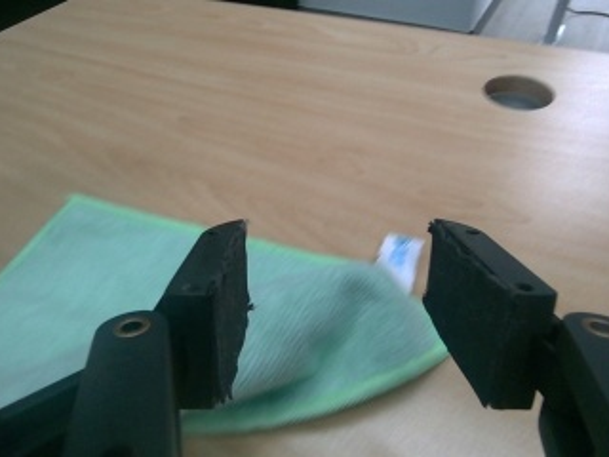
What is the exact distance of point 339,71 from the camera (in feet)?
1.16

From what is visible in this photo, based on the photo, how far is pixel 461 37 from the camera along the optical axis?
377mm

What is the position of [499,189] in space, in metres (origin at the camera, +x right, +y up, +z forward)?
(0.116, 0.023, 0.246)

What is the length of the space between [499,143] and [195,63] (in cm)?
27.3

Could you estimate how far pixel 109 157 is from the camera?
0.30 meters

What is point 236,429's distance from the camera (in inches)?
6.59

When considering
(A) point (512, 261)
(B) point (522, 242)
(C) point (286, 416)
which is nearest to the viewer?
(A) point (512, 261)

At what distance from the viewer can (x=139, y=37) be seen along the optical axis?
1.423 feet

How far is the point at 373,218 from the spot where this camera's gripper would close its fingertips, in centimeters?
13.0

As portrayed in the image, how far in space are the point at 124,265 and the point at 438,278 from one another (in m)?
0.19

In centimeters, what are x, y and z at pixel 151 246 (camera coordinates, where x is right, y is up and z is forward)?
(-8.8, -1.0, 23.8)

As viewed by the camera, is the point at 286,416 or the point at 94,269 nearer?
the point at 286,416

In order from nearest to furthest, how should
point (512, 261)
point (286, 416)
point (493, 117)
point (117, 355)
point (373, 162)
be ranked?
point (117, 355), point (512, 261), point (286, 416), point (373, 162), point (493, 117)

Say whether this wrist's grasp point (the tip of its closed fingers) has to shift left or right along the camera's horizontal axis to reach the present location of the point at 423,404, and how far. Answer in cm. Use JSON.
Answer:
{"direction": "right", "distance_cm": 4.0}

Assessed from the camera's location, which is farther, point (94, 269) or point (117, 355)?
point (94, 269)

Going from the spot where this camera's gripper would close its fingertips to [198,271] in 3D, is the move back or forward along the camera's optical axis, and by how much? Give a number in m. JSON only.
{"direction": "back", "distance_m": 0.033}

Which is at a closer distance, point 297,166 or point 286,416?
point 286,416

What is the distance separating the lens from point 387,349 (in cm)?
17.3

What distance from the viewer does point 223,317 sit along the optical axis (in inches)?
3.08

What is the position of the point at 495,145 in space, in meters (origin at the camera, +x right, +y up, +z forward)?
(0.127, 0.055, 0.273)

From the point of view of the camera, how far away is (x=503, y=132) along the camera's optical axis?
0.924ft

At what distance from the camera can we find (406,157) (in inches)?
10.68

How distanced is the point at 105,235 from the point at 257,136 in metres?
0.12

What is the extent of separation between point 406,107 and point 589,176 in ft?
0.42

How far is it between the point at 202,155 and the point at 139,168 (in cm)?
4.4

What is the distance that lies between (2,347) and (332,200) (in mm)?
188

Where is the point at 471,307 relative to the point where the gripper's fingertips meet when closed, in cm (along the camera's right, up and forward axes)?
(2.5, -1.0, -2.8)
